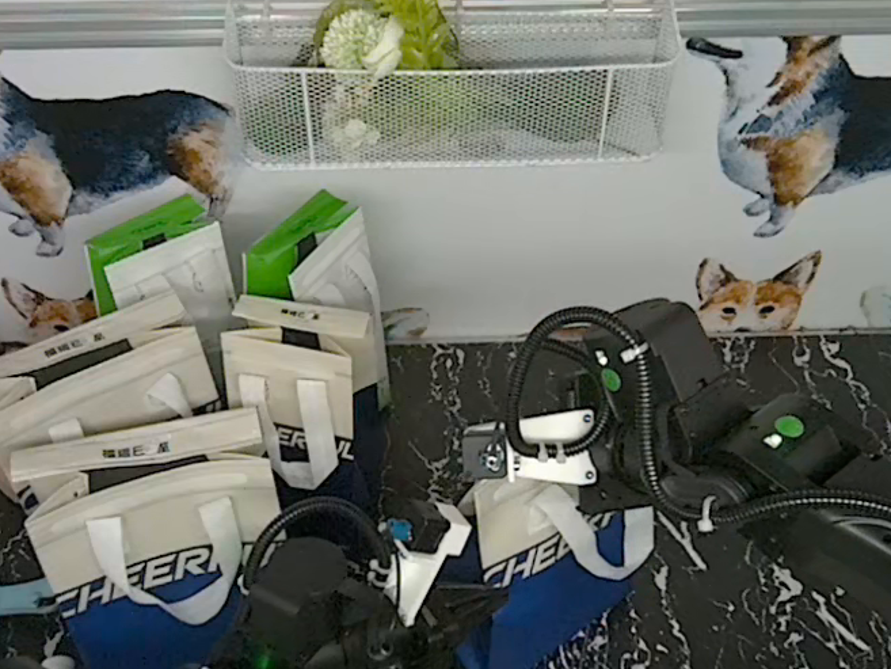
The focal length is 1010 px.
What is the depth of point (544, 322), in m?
0.610
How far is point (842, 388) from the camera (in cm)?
119.6
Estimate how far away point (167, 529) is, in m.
0.803
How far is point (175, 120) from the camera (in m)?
1.042
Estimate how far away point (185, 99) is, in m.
1.020
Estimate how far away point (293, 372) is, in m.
0.863
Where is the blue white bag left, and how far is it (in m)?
(152, 367), 0.881 m
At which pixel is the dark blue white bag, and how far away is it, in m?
(286, 367), 0.867 m
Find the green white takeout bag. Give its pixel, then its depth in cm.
(175, 255), 96.5 cm
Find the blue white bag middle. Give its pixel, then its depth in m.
(144, 543), 0.824 m
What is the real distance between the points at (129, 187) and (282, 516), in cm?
57.3
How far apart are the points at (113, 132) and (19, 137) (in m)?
0.098
